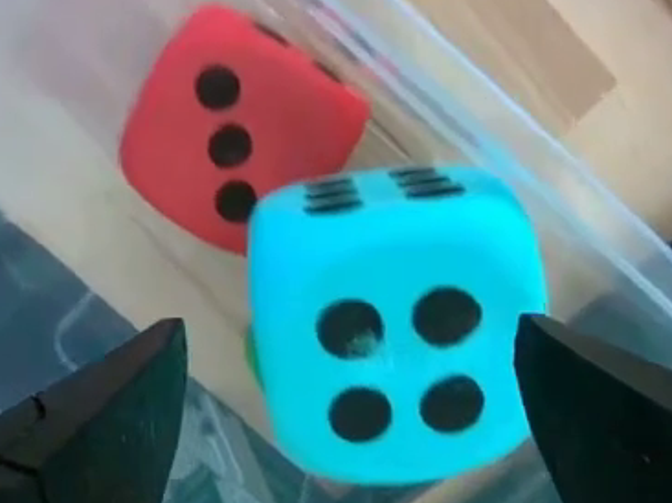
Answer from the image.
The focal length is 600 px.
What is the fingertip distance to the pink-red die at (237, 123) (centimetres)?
13.5 centimetres
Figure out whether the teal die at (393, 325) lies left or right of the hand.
right
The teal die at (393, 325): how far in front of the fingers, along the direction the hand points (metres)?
0.047 metres
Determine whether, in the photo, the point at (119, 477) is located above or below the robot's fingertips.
below
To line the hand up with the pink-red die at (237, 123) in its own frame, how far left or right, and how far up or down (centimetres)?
3.7 centimetres to the left, then 2.1 centimetres up
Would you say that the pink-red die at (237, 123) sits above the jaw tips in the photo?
yes
